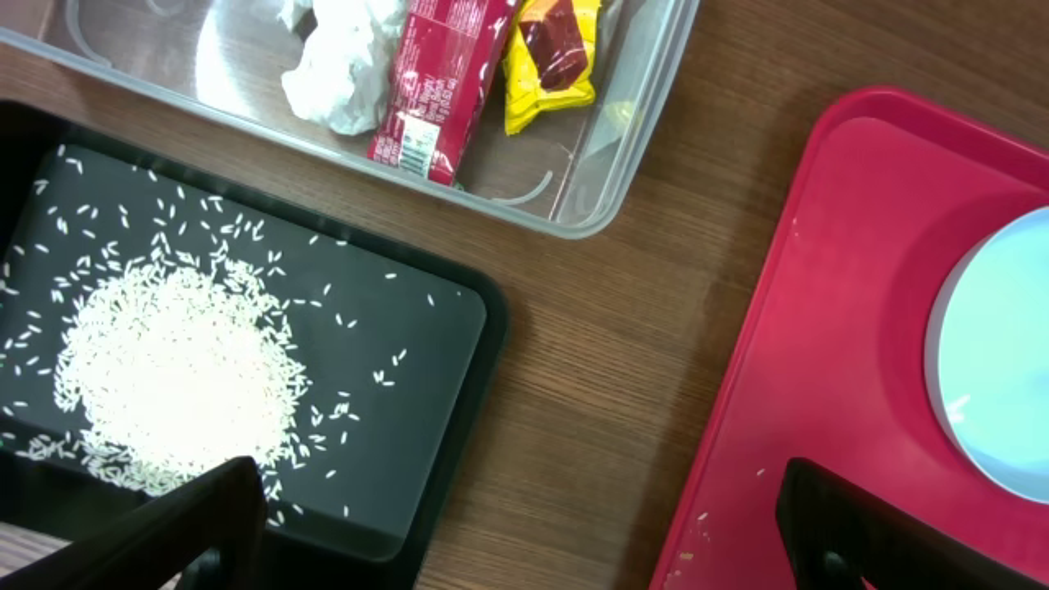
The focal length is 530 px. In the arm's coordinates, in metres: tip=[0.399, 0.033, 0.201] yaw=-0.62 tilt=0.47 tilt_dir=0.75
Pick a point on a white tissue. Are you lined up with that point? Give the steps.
White tissue: pixel (336, 87)
Going straight down, the gripper lands at: (487, 356)
Gap right in the picture ≈ -0.070 m
Gap up in the picture ≈ 0.128 m
Picture right, in the arm's axes = (cos(yaw), sin(yaw)) = (cos(-0.62), sin(-0.62)) = (0.814, -0.581)
Picture up, in the arm's axes = (-sin(yaw), cos(yaw)) = (0.581, 0.814)
Move = gap right × picture right + gap up × picture up = -0.070 × (0.814, -0.581) + 0.128 × (0.581, 0.814) = (0.017, 0.145) m
New position = tip + move = (0.399, 0.033) + (0.017, 0.145) = (0.416, 0.178) m
Distance to move = √(0.017² + 0.145²) = 0.146 m
Lined up (within 0.02 m)? 0.146 ≥ 0.02, so no
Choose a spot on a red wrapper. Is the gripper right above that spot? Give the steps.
Red wrapper: pixel (456, 30)
Going straight down, the gripper lands at: (487, 356)
Gap right in the picture ≈ -0.017 m
Gap up in the picture ≈ 0.160 m
Picture right, in the arm's axes = (cos(yaw), sin(yaw)) = (cos(-0.62), sin(-0.62)) = (0.814, -0.581)
Picture up, in the arm's axes = (-sin(yaw), cos(yaw)) = (0.581, 0.814)
Move = gap right × picture right + gap up × picture up = -0.017 × (0.814, -0.581) + 0.160 × (0.581, 0.814) = (0.079, 0.140) m
New position = tip + move = (0.399, 0.033) + (0.079, 0.140) = (0.478, 0.173) m
Distance to move = √(0.079² + 0.140²) = 0.161 m
Lined up (within 0.02 m)? 0.161 ≥ 0.02, so no
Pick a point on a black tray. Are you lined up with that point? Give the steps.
Black tray: pixel (322, 554)
Going straight down, the gripper lands at: (487, 356)
Gap right in the picture ≈ -0.091 m
Gap up in the picture ≈ -0.109 m
Picture right, in the arm's axes = (cos(yaw), sin(yaw)) = (cos(-0.62), sin(-0.62)) = (0.814, -0.581)
Picture up, in the arm's axes = (-sin(yaw), cos(yaw)) = (0.581, 0.814)
Move = gap right × picture right + gap up × picture up = -0.091 × (0.814, -0.581) + (-0.109) × (0.581, 0.814) = (-0.137, -0.036) m
New position = tip + move = (0.399, 0.033) + (-0.137, -0.036) = (0.262, -0.003) m
Distance to move = √((-0.137)² + (-0.036)²) = 0.142 m
Lined up (within 0.02 m)? 0.142 ≥ 0.02, so no
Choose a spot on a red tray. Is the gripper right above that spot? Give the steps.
Red tray: pixel (915, 181)
Going straight down, the gripper lands at: (487, 356)
Gap right in the picture ≈ 0.265 m
Gap up in the picture ≈ 0.107 m
Picture right, in the arm's axes = (cos(yaw), sin(yaw)) = (cos(-0.62), sin(-0.62)) = (0.814, -0.581)
Picture up, in the arm's axes = (-sin(yaw), cos(yaw)) = (0.581, 0.814)
Move = gap right × picture right + gap up × picture up = 0.265 × (0.814, -0.581) + 0.107 × (0.581, 0.814) = (0.278, -0.067) m
New position = tip + move = (0.399, 0.033) + (0.278, -0.067) = (0.677, -0.034) m
Distance to move = √(0.278² + (-0.067)²) = 0.286 m
Lined up (within 0.02 m)? 0.286 ≥ 0.02, so no
